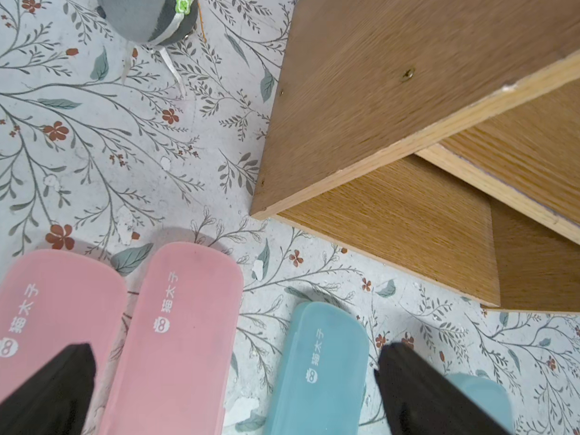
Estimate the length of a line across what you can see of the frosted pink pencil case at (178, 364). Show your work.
True size: about 7.3 cm
Opposite edges: (123, 350), (228, 377)
Size in the image = sqrt((228 - 123)^2 + (377 - 350)^2) = 108 px
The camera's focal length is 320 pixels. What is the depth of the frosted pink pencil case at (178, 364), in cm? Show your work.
Distance = focal length * true size / size in the image = 320 * 7.3 / 108 = 21.6 cm
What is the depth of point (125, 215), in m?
0.241
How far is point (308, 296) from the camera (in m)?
0.284
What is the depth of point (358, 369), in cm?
26.8
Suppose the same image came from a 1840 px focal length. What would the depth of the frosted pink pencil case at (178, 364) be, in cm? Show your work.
Distance = focal length * true size / size in the image = 1840 * 7.3 / 108 = 124.4 cm
